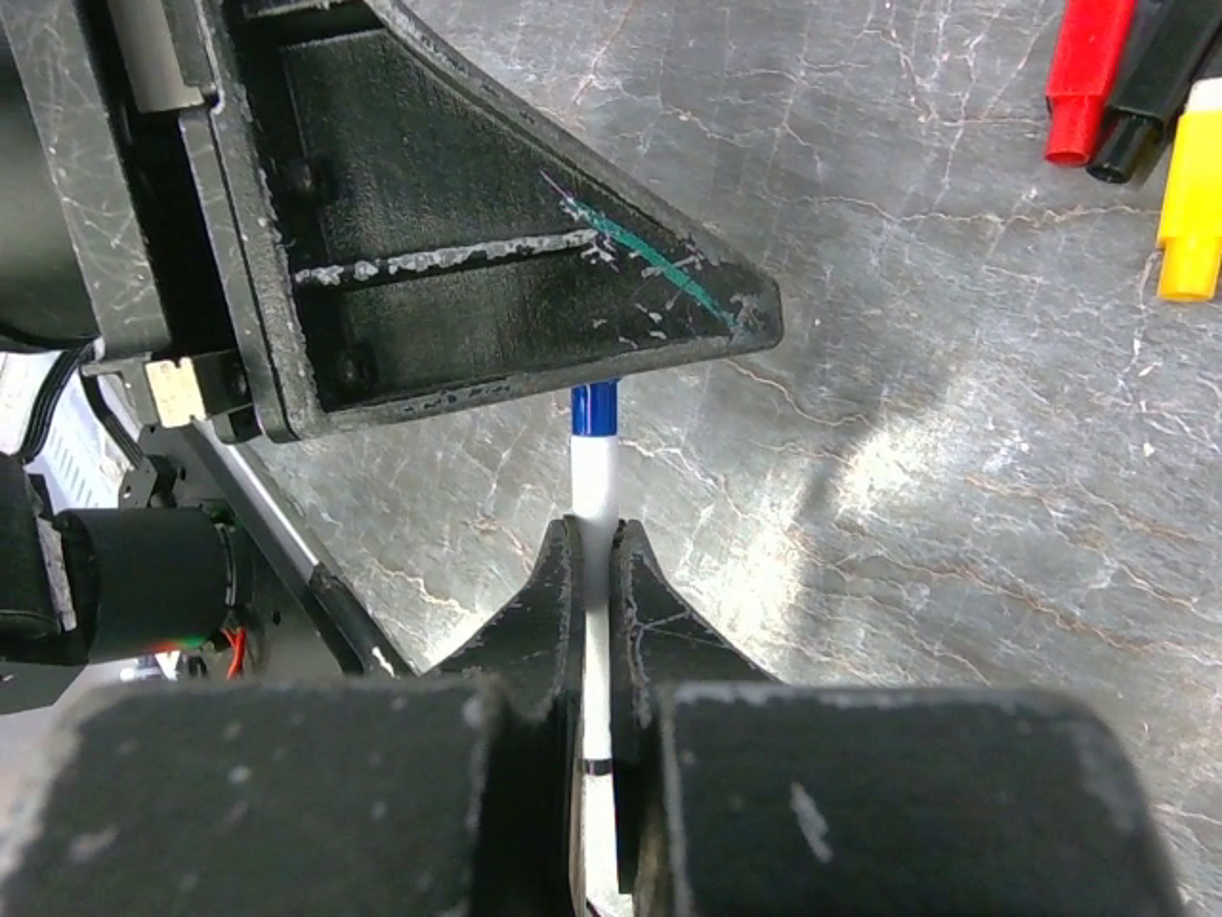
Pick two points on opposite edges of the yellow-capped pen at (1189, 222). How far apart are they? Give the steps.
Actual span ≈ 3.8 cm
Edge pixels: (1189, 100), (1189, 300)
Span in pixels = 300 - 100 = 200 px
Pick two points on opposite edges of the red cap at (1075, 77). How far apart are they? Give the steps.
Actual span ≈ 1.2 cm
Edge pixels: (1051, 71), (1110, 86)
Span in pixels = √((1110 - 1051)² + (86 - 71)²) = 61 px
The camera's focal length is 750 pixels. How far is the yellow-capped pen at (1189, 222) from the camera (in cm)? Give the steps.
Distance = focal length · actual span / span in pixels = 750 · 3.8 / 200 = 14.2 cm
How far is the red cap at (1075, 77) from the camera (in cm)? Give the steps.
Distance = focal length · actual span / span in pixels = 750 · 1.2 / 61 = 14.8 cm
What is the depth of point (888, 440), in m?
0.183
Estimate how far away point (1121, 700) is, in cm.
15.4
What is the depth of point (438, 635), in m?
0.267
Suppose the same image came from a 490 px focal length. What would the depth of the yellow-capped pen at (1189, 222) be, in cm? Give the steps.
Distance = focal length · actual span / span in pixels = 490 · 3.8 / 200 = 9.3 cm
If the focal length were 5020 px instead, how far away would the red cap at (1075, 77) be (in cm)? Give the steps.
Distance = focal length · actual span / span in pixels = 5020 · 1.2 / 61 = 98.8 cm
